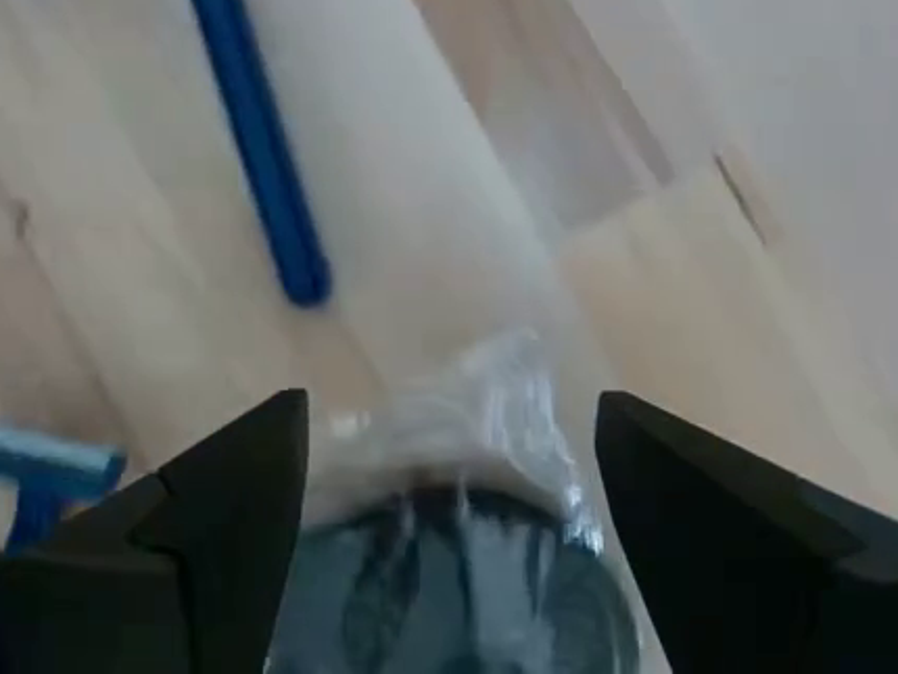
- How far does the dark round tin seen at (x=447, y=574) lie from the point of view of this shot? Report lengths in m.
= 0.135
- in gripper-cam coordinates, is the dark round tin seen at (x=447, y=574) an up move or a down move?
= down
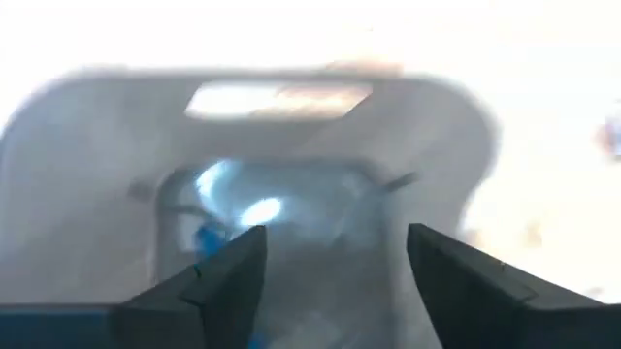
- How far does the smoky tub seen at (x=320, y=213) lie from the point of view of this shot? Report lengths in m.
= 0.168
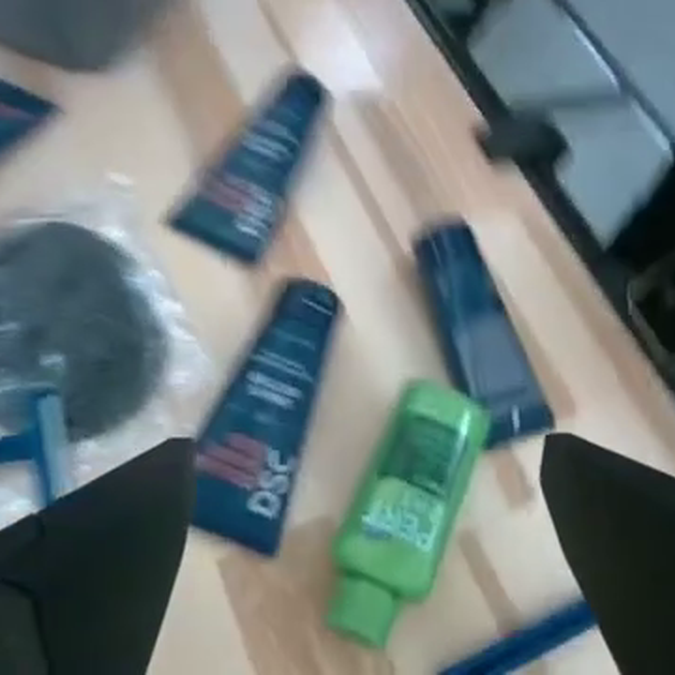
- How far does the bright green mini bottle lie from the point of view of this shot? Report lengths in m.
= 0.217
